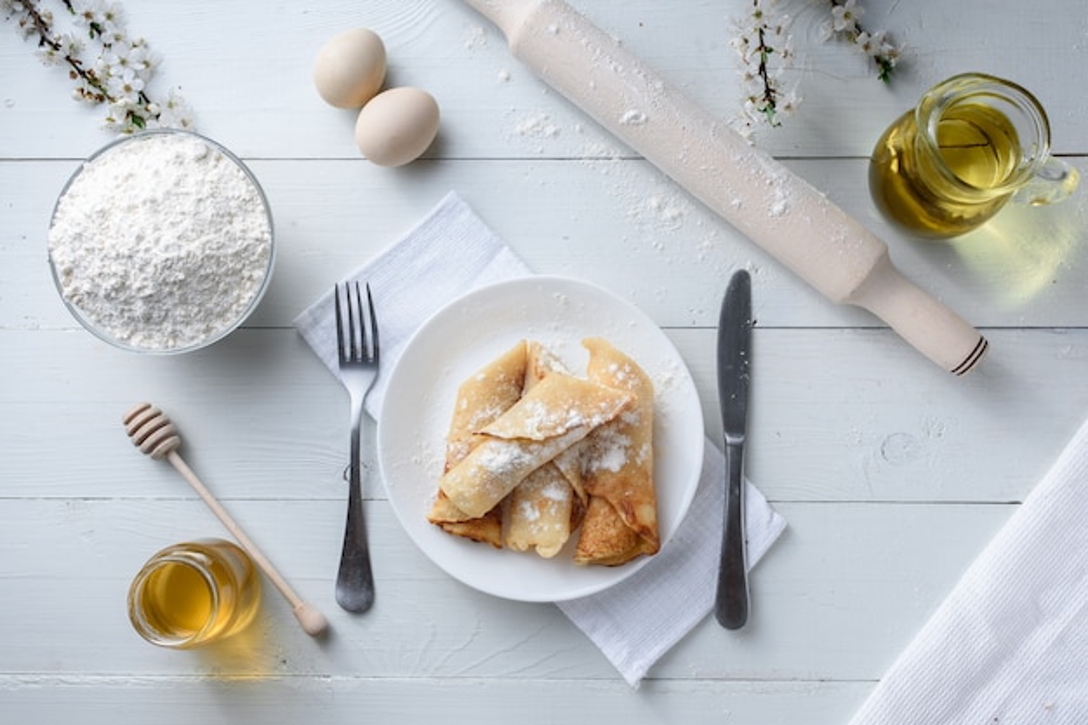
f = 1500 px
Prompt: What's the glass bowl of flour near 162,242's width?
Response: 13.0 cm

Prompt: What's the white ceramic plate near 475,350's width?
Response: 19.0 cm

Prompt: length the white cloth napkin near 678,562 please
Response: 29.0 cm

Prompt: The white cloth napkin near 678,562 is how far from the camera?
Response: 89.9 cm

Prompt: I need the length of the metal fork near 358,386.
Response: 19.5 cm

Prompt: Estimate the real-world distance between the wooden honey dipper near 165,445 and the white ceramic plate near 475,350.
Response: 19.7 cm

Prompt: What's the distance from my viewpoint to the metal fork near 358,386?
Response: 90.6 cm

